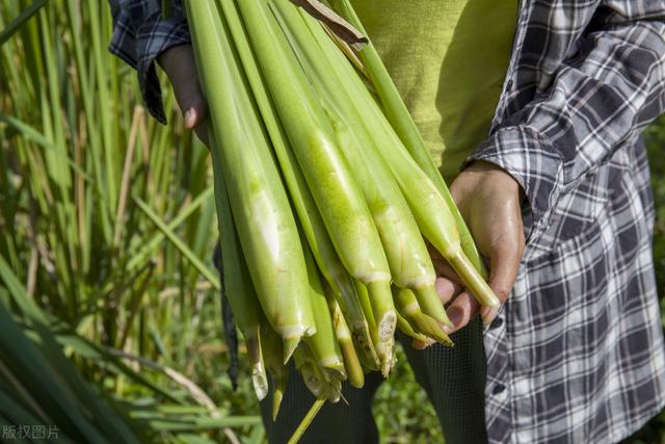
I need the actual distance from the shirt cuff at pixel (527, 171) to the cut stalk end at pixel (473, 280), not the on-screen one. Use meters. Just the number.
Answer:
0.18
More than 0.56 m between the camera and the cut stalk end at pixel (473, 280)? Write 1 for yes and 0 for no.
Answer:
1
I'm checking: the shirt cuff at pixel (527, 171) further than 0.69 m from the camera? Write 1 for yes and 0 for no.
Answer:
1
Does point (507, 72) or point (396, 213) sit farther from the camera?
Answer:
point (507, 72)
